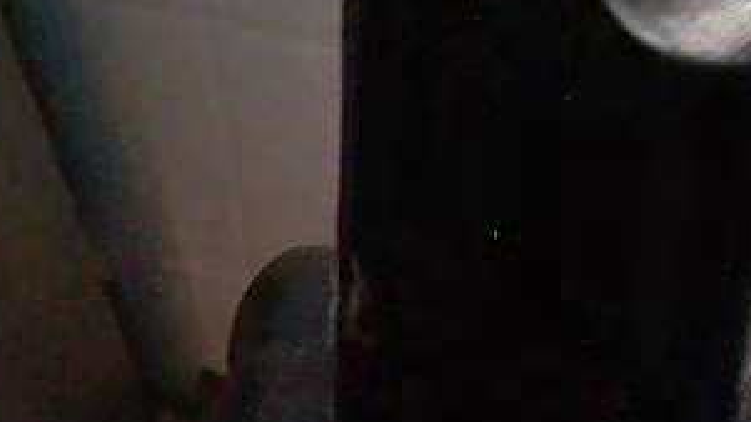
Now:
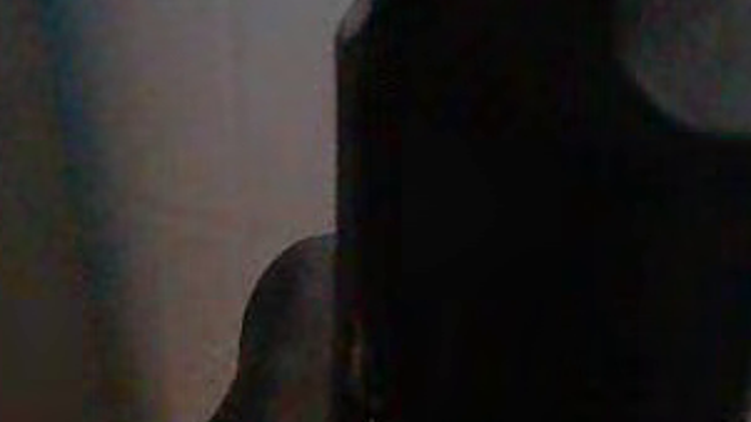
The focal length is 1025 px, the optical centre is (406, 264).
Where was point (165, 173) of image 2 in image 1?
out of view
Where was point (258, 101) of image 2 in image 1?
out of view
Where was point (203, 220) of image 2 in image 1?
[162, 10]
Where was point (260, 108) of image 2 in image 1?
out of view
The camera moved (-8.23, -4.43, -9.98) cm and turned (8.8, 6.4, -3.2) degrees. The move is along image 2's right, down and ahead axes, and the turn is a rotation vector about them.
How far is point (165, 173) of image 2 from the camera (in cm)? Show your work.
Same point in image 1: out of view, so can't triangulate
Depth by eye ≈ 79.5 cm
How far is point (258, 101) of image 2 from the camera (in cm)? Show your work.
Same point in image 1: out of view, so can't triangulate
Depth by eye ≈ 72.4 cm
